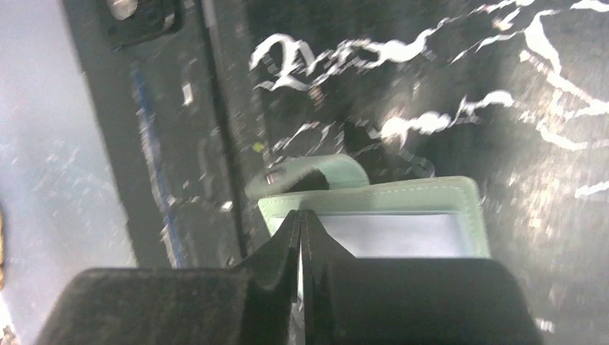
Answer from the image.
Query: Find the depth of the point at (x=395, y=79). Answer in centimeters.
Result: 13.8
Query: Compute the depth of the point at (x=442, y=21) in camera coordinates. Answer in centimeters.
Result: 12.4
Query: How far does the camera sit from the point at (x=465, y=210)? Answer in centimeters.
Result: 11.4
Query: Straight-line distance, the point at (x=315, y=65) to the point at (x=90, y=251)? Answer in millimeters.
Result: 302
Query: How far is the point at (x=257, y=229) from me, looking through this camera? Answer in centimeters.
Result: 20.2
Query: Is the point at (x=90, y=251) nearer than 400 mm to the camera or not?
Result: Yes
